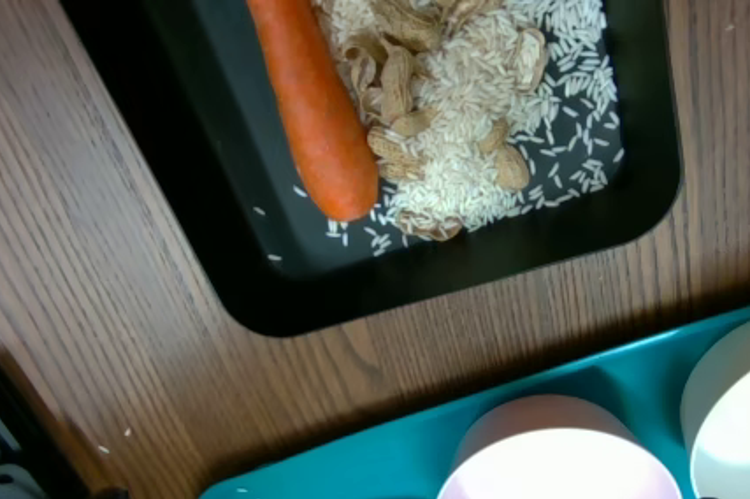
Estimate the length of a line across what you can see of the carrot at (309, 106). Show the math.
Physical size ~ 2.6 cm
Edge pixels: (282, 116), (347, 93)
Apparent size = sqrt((347 - 282)**2 + (116 - 93)**2) = 69 px
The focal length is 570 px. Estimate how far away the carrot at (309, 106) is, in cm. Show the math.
Distance from the camera = focal length * physical size / apparent size = 570 * 2.6 / 69 = 21.5 cm
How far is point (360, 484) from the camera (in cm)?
33.1
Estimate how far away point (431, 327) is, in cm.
28.5
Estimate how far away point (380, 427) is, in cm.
30.1
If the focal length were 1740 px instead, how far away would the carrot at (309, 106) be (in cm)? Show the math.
Distance from the camera = focal length * physical size / apparent size = 1740 * 2.6 / 69 = 65.6 cm
